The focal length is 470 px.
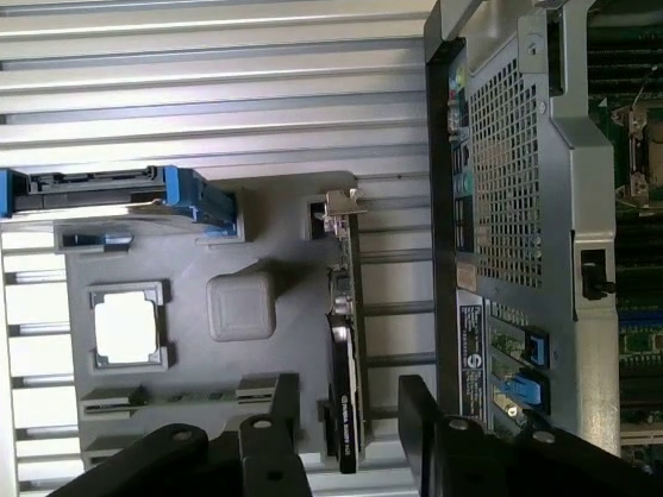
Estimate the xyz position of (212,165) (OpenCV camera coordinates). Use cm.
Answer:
(-9.0, -6.2, 34.9)

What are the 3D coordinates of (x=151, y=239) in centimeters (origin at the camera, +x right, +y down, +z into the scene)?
(-13.2, -0.7, 34.0)

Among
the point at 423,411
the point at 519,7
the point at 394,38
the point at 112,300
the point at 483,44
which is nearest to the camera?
the point at 423,411

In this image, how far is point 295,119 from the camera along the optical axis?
1.145 feet

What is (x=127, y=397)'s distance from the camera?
12.47 inches

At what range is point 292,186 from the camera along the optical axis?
34.6 centimetres

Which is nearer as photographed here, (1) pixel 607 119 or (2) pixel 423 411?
(2) pixel 423 411

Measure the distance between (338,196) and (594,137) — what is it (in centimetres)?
10.9

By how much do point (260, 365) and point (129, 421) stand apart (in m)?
0.102

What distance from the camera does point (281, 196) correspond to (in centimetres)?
34.6

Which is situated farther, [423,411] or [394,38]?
[394,38]

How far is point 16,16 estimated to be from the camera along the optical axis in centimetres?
34.0

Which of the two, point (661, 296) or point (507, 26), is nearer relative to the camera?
point (507, 26)

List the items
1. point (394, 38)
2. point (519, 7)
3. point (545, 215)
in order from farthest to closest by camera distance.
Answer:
point (394, 38)
point (519, 7)
point (545, 215)

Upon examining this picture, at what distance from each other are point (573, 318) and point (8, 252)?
0.375 metres

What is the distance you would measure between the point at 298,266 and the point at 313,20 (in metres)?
0.184

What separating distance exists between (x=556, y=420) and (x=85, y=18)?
0.399 meters

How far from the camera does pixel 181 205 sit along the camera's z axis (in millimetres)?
188

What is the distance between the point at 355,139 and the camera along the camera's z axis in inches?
13.81

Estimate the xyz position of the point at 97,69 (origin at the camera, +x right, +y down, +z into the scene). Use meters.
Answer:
(-0.177, -0.135, 0.343)

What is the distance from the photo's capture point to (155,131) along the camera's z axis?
34.6 cm

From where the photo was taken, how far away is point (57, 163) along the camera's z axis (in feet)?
1.129

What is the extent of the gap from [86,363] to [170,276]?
0.090 m
